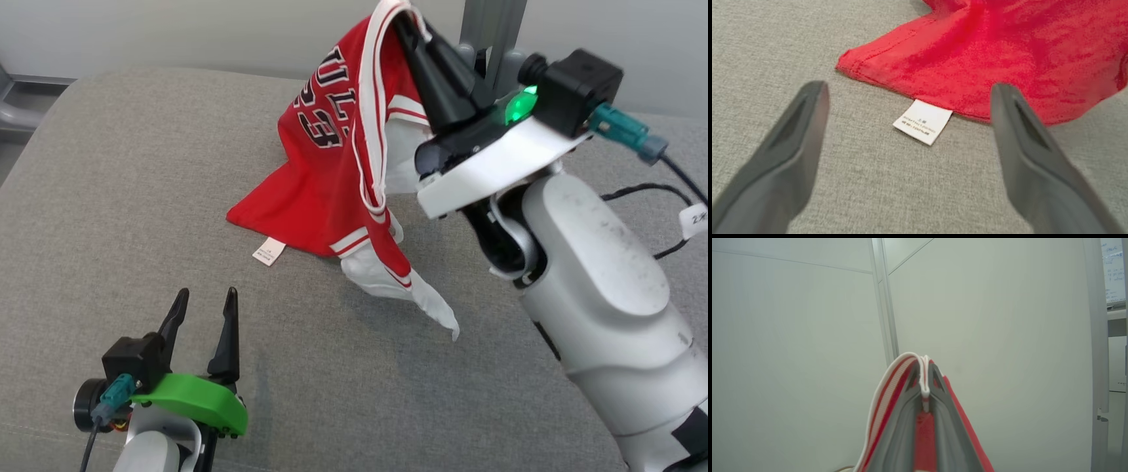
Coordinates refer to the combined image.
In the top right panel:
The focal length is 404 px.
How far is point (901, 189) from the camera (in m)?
0.208
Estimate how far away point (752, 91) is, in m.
0.249
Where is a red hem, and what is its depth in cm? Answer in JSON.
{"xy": [996, 63], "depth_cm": 27.1}
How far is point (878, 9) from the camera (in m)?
0.353
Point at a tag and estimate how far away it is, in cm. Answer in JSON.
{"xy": [923, 121], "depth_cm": 24.7}
